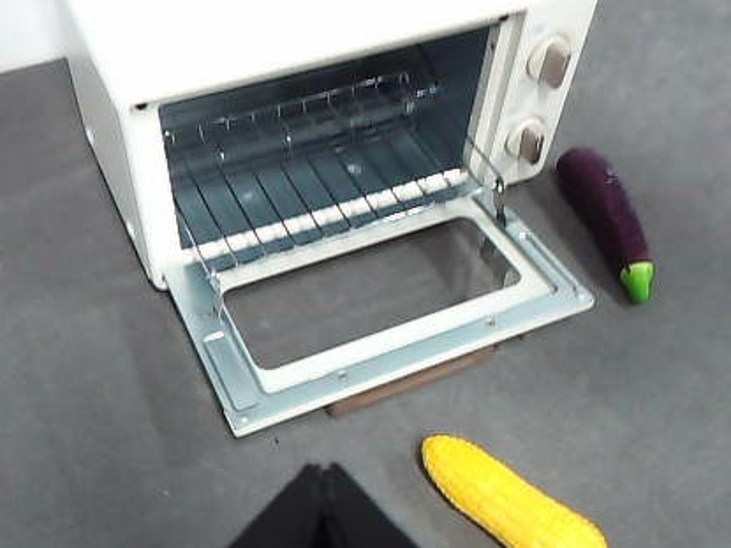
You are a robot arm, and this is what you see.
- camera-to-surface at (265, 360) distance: 60.9 centimeters
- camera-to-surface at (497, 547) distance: 52.3 centimeters
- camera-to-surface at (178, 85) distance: 49.5 centimeters
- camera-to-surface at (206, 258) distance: 61.7 centimeters
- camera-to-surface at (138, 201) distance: 55.0 centimeters
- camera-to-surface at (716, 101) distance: 86.7 centimeters
